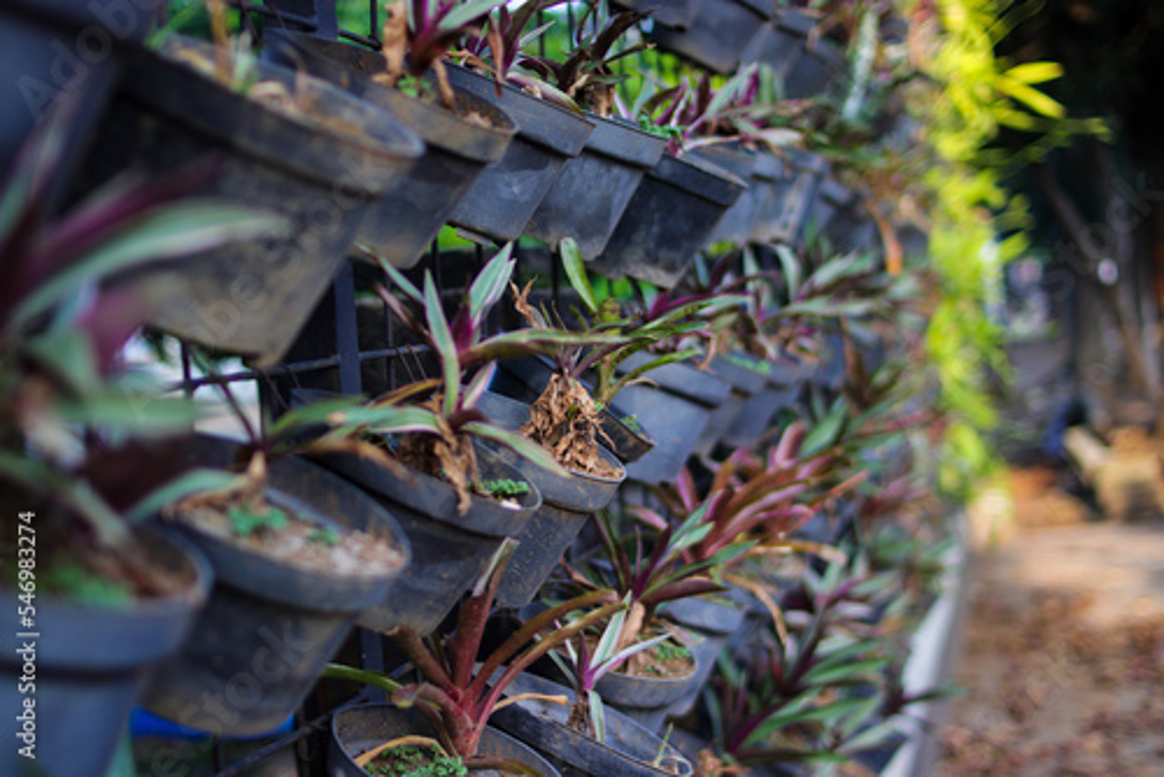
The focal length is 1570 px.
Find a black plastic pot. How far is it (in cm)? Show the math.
Location: (250, 177)
Opposite edges: (187, 43), (301, 324)
Span in pixels = sqrt((301 - 187)**2 + (324 - 43)**2) = 303 px
True span ~ 16.1 cm
Distance = focal length * true span / span in pixels = 1570 * 16.1 / 303 = 83.4 cm
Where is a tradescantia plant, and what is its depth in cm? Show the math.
Location: (445, 394)
Opposite edges: (462, 510), (504, 247)
Span in pixels = sqrt((504 - 462)**2 + (510 - 247)**2) = 266 px
True span ~ 18.5 cm
Distance = focal length * true span / span in pixels = 1570 * 18.5 / 266 = 109.2 cm
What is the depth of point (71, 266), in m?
0.73
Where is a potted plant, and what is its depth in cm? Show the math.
Location: (450, 447)
Opposite edges: (431, 629), (506, 247)
Span in pixels = sqrt((506 - 431)**2 + (629 - 247)**2) = 389 px
True span ~ 26.8 cm
Distance = focal length * true span / span in pixels = 1570 * 26.8 / 389 = 108.2 cm
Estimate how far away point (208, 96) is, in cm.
81.0
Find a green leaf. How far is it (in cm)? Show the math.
Location: (152, 247)
Opposite edges: (12, 315), (280, 217)
Span in pixels = sqrt((280 - 12)**2 + (315 - 217)**2) = 285 px
True span ~ 13.3 cm
Distance = focal length * true span / span in pixels = 1570 * 13.3 / 285 = 73.3 cm
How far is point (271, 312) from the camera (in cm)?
86.3
